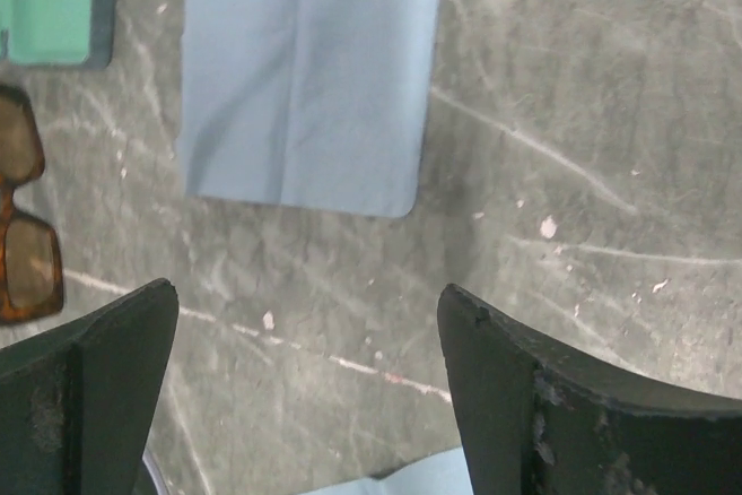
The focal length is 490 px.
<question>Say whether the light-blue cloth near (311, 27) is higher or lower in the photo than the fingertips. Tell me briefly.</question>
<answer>The light-blue cloth near (311, 27) is higher in the photo.</answer>
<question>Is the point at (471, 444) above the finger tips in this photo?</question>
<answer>No.</answer>
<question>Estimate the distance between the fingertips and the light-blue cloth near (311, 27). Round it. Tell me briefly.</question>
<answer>Looks like 0.14m.</answer>
